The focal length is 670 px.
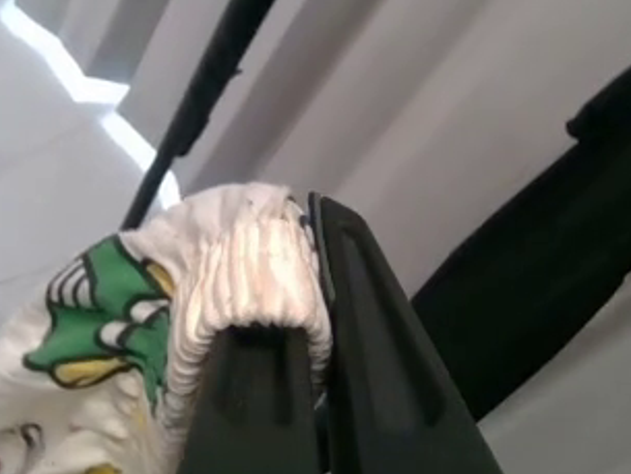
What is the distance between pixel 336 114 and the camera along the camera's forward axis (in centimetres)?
114.6

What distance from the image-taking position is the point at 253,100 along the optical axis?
1214 millimetres

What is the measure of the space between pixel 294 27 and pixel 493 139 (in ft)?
1.244

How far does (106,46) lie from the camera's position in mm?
1363

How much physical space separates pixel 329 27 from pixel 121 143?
0.533 metres

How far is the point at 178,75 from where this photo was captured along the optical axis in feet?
4.202

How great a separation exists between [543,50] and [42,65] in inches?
40.47

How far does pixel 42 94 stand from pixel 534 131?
975 mm

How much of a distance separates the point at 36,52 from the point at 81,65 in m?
0.123

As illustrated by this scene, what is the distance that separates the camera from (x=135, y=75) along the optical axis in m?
1.331

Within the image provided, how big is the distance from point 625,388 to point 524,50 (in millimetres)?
484

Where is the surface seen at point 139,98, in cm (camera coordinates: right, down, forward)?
(-36.5, -28.5, 135.0)

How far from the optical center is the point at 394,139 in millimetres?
1097

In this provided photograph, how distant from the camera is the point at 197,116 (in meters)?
0.792

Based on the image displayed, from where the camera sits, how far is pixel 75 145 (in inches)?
52.03

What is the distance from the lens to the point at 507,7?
941 millimetres

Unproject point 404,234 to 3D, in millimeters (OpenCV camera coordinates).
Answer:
(139, -3, 1114)

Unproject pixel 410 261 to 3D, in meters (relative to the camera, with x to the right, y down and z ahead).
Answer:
(0.150, 0.041, 1.119)
